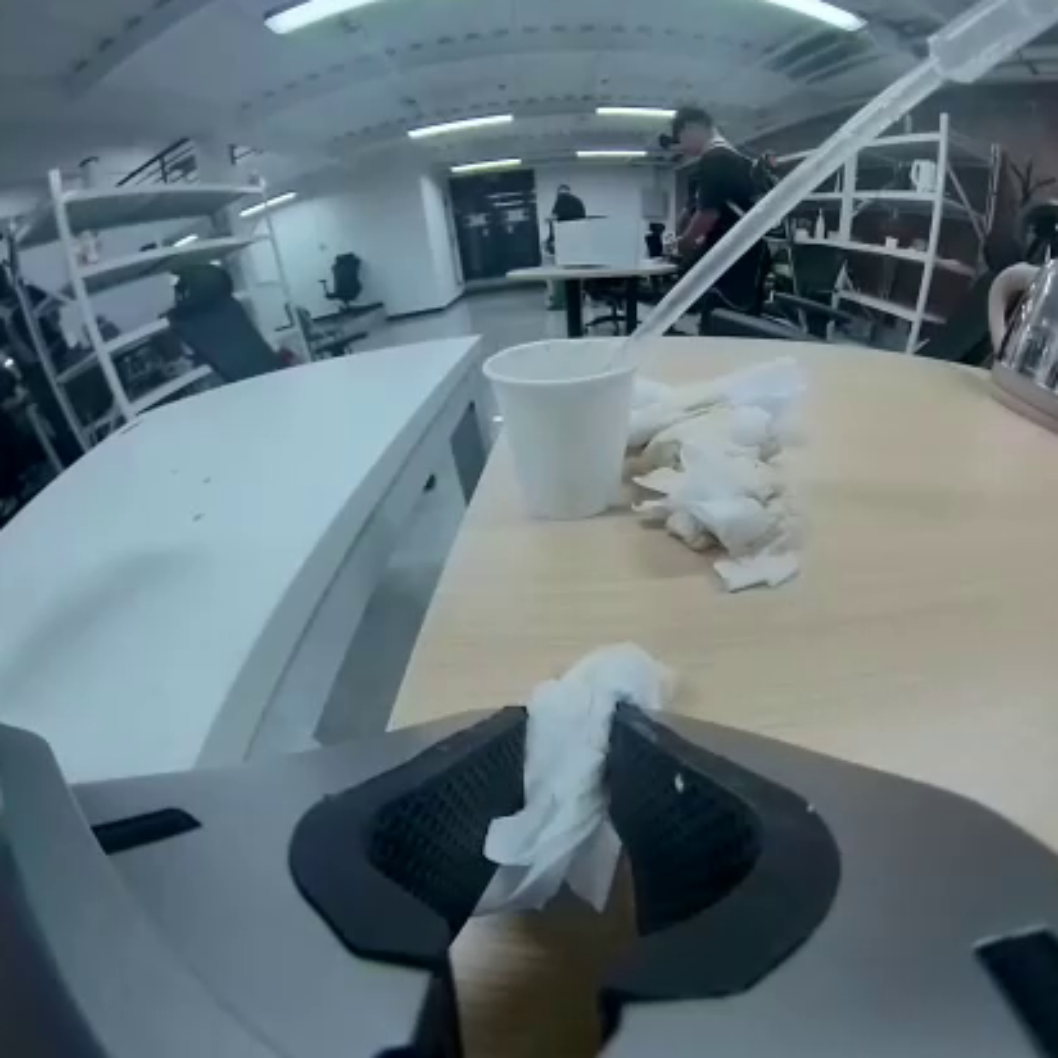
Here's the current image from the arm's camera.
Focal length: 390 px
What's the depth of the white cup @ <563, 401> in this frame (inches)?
5.8 in.

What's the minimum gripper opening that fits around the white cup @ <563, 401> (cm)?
5.2 cm.

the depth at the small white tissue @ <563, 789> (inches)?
3.7 in.

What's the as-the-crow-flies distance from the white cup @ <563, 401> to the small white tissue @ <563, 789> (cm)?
13.1 cm.

